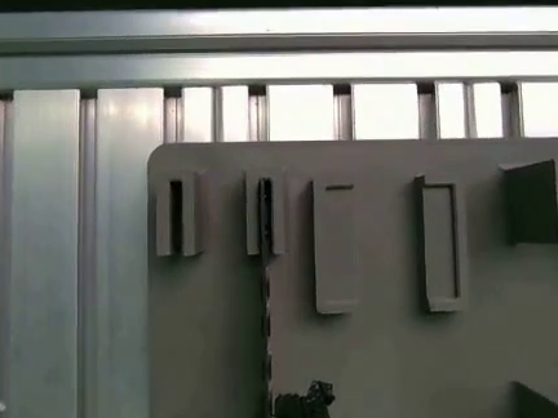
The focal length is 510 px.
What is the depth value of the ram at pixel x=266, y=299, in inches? 8.7
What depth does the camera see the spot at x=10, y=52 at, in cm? 23.5
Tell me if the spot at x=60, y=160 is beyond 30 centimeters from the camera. no
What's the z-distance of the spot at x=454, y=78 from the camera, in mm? 242
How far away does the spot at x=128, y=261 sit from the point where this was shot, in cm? 22.9
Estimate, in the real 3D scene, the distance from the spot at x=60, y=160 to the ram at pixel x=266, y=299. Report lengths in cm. 11.3
